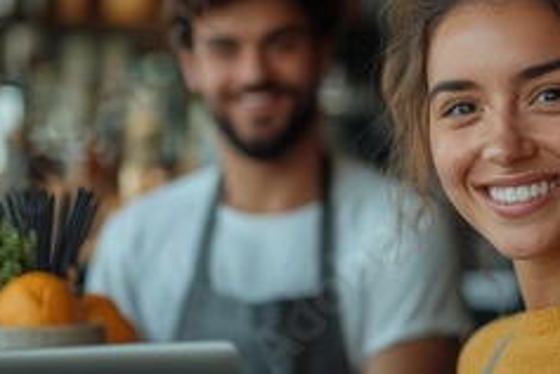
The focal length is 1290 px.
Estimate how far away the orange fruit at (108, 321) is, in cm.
149.9
